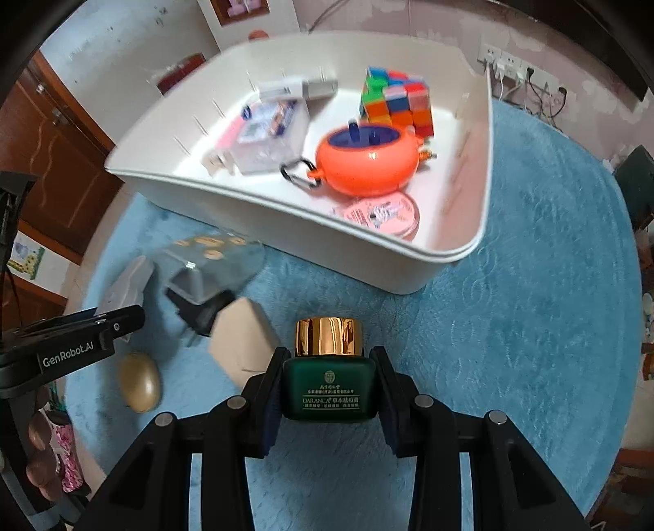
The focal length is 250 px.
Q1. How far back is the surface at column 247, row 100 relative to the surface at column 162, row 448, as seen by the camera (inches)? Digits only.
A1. 8.5

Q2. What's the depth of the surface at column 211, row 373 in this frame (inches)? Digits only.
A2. 6.9

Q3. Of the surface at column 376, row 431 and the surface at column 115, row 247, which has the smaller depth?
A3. surface at column 376, row 431

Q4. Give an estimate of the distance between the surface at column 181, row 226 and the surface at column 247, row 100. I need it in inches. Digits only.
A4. 8.1

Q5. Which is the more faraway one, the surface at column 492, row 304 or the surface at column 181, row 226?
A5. surface at column 181, row 226

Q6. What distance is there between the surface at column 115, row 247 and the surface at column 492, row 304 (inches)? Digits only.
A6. 16.4

